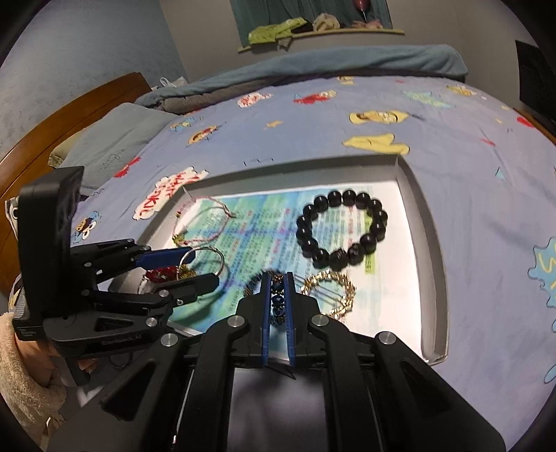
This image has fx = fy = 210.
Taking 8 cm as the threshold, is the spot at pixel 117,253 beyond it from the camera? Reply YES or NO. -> YES.
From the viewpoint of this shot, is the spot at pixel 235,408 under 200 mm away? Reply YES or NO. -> YES.
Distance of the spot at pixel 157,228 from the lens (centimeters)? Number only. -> 25.7
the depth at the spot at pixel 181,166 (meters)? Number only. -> 0.439
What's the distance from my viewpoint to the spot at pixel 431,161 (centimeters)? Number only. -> 21.3
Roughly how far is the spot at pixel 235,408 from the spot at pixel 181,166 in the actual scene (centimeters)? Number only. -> 46.4
